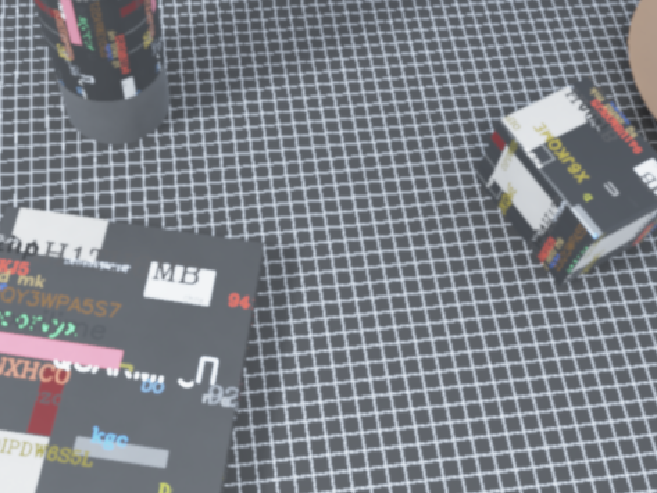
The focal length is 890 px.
Question: Along the viewing direction, how far away is the box near <577, 179> in mm? Just the number.
Answer: 445

Question: Between the box near <577, 179> and the surface at <550, 170>, how far is it in mm? Just the number.
Answer: 13

Question: Which has the larger distance to the camera, the surface at <134, 474> or the surface at <631, 131>?
Answer: surface at <631, 131>

